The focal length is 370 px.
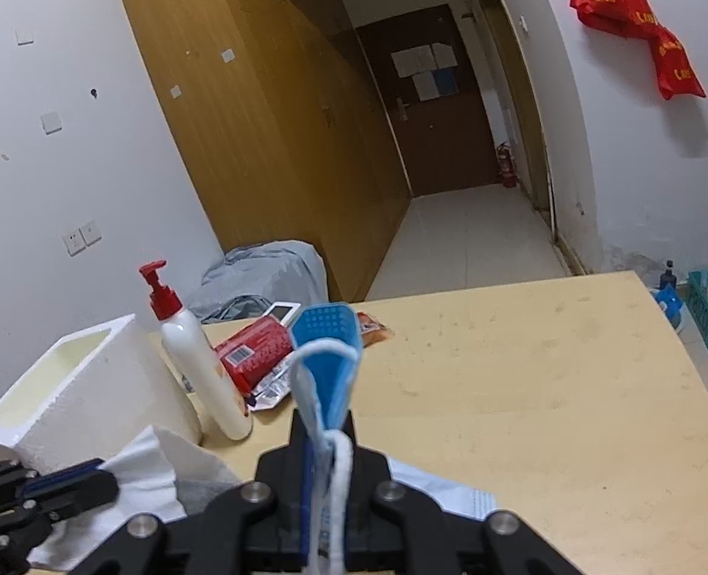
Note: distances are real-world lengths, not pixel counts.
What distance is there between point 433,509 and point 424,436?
9.39 inches

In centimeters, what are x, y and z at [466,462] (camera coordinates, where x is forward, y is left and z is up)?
(25.3, -9.0, -13.3)

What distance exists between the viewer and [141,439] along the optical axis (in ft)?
0.46

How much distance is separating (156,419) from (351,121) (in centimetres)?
266.5

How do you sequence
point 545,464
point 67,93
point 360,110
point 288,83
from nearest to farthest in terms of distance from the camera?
point 545,464 < point 67,93 < point 288,83 < point 360,110

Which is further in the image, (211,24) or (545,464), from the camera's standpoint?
(211,24)

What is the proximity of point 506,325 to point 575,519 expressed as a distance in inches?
9.52

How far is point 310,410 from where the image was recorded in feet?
0.27

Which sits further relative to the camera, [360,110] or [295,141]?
[360,110]

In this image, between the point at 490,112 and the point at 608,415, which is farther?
the point at 490,112

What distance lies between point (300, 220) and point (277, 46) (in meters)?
1.00

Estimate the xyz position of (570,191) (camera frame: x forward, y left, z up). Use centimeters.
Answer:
(158.2, -108.9, 50.2)

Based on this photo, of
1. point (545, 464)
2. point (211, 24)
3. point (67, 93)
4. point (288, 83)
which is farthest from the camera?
point (288, 83)

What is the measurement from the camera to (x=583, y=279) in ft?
1.37

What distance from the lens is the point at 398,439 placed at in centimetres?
29.8

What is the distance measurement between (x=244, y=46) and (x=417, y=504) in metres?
1.81

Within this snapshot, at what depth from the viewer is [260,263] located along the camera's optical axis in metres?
1.67

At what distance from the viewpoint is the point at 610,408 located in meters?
0.24

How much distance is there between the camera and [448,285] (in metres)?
2.10

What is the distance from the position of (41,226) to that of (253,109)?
104.9 centimetres

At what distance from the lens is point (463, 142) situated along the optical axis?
3637 mm

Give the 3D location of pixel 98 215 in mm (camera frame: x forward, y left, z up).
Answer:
(1242, 1041, 330)

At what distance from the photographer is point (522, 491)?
0.699 feet
